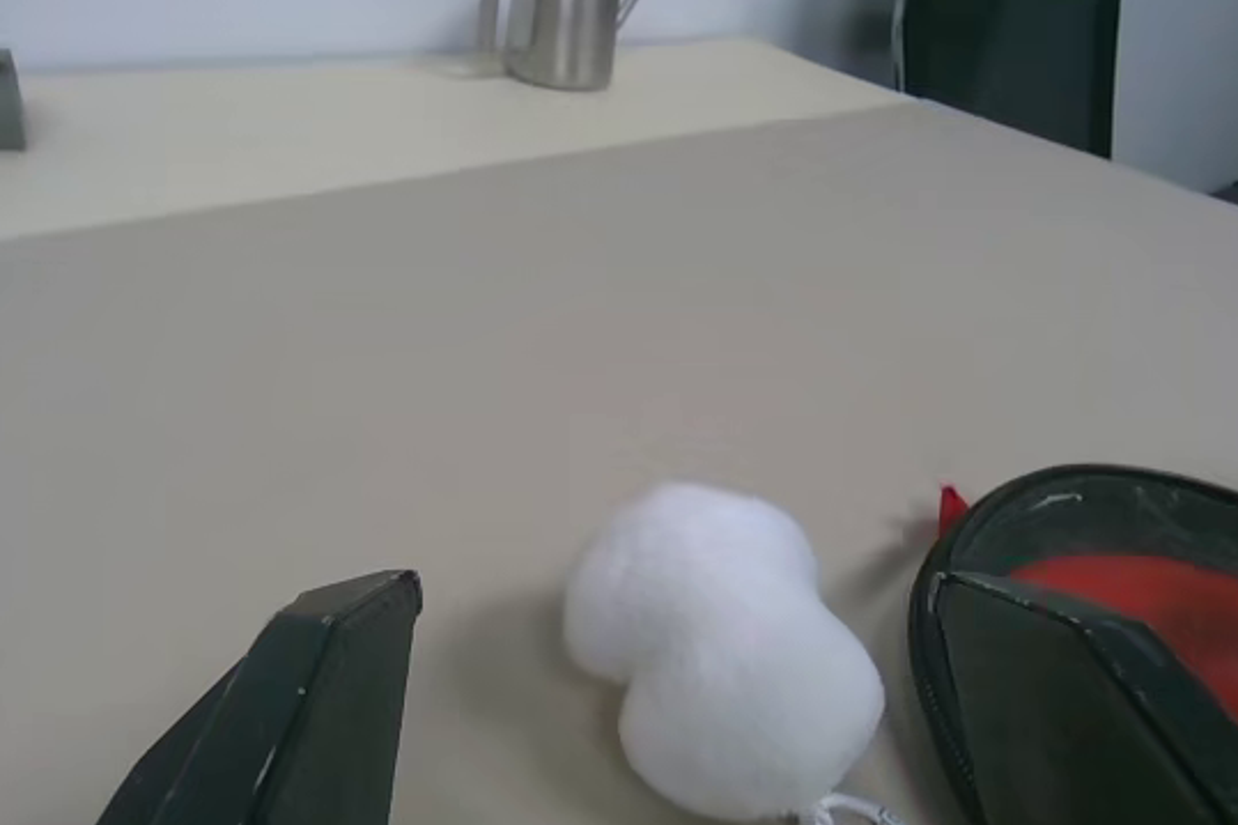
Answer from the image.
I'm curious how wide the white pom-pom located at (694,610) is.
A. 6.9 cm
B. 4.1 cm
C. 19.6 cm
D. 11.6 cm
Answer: B
